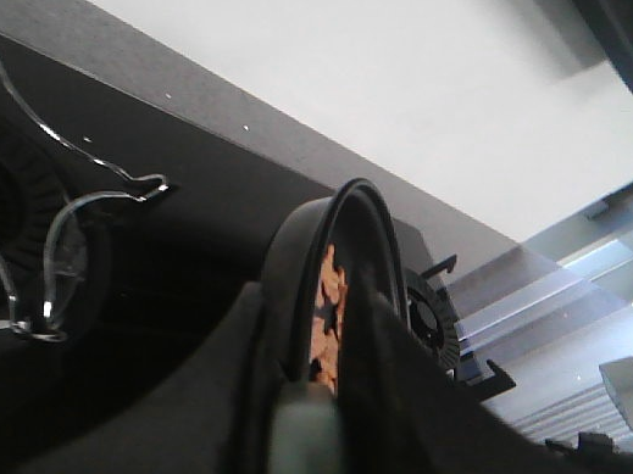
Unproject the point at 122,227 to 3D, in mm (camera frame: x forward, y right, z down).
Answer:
(404, -130, -7)

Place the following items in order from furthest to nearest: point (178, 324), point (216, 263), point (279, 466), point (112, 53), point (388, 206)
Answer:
point (388, 206)
point (112, 53)
point (216, 263)
point (178, 324)
point (279, 466)

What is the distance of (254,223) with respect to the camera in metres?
0.531

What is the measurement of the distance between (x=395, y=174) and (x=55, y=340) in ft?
2.109

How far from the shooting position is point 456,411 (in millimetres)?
80

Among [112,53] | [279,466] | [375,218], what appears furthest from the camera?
[112,53]

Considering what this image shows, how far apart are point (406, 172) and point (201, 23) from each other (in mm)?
411

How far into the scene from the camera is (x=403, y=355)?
0.316ft

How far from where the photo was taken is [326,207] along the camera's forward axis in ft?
0.577

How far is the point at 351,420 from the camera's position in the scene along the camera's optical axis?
102 mm

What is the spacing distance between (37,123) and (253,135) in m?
0.253

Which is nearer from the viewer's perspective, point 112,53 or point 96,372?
point 96,372

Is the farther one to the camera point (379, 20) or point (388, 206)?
point (388, 206)

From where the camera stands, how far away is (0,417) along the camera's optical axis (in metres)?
0.285

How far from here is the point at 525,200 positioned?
41.36 inches

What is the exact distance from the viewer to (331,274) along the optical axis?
0.777 feet

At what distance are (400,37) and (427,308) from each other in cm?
29.2

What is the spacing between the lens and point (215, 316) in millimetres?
425

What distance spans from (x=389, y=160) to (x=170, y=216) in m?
0.454

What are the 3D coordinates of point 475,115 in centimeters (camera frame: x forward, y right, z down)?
(79.2, 21.2, -16.3)

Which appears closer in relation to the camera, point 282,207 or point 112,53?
point 112,53

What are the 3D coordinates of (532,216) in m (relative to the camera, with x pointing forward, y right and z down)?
(1.112, 0.401, -0.039)

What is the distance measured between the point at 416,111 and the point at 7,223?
1.816 feet
